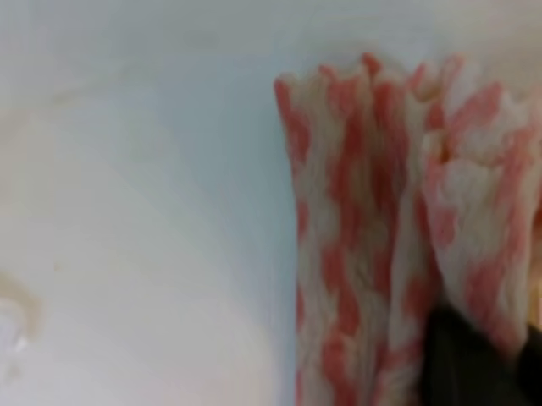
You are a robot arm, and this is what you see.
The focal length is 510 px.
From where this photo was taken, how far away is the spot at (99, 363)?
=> 6.1 inches
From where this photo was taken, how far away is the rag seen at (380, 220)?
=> 4.8 inches
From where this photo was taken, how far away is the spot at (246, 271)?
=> 5.9 inches
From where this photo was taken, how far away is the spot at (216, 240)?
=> 5.9 inches
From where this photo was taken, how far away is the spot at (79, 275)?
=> 6.1 inches
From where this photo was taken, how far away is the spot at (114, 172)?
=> 6.1 inches
